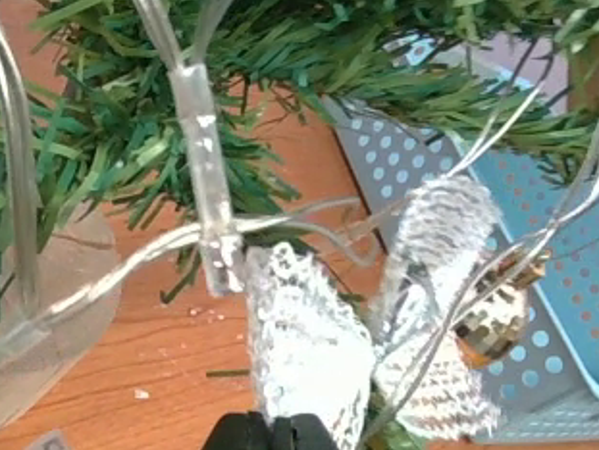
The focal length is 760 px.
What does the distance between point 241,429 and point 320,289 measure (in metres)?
0.027

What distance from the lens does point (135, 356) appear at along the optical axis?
0.312m

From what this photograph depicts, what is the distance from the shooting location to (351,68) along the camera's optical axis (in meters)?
0.179

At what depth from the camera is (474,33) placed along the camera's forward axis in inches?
6.19

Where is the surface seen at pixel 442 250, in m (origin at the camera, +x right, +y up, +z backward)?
(0.025, -0.004, -0.137)

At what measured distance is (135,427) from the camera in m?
0.291

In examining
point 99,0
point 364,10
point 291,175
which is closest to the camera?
point 99,0

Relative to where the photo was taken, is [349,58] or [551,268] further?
[551,268]

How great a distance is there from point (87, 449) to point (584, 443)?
370 mm

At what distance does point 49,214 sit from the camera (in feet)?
0.381

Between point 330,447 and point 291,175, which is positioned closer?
point 330,447

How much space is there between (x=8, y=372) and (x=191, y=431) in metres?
0.112

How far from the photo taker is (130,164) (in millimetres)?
129

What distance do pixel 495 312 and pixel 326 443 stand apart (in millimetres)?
156

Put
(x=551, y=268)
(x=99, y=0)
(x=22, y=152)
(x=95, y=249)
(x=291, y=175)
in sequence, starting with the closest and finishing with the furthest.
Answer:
(x=22, y=152)
(x=99, y=0)
(x=95, y=249)
(x=291, y=175)
(x=551, y=268)

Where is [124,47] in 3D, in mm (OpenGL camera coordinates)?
(-34, 35, -144)

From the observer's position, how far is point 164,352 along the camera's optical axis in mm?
323

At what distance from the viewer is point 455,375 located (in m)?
0.140

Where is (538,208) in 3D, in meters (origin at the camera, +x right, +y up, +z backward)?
(0.200, 0.014, -0.642)

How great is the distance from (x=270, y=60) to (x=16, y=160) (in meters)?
0.110

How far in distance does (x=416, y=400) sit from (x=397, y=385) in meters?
0.011

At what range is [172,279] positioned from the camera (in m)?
0.351

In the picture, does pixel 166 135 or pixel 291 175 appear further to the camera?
pixel 291 175
